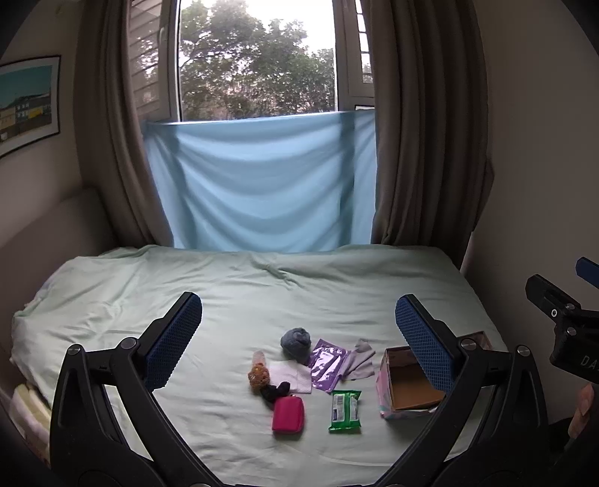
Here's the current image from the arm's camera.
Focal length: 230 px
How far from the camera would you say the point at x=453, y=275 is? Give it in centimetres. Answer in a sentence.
Looking through the camera, the point at x=453, y=275 is about 80.1 cm away.
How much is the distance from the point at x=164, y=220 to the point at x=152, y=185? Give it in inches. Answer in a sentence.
The distance from the point at x=164, y=220 to the point at x=152, y=185 is 9.1 in.
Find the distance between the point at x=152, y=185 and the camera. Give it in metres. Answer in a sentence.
The point at x=152, y=185 sits 1.070 m from the camera.
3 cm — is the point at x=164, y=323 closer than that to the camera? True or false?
False
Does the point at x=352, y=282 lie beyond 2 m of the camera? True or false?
False
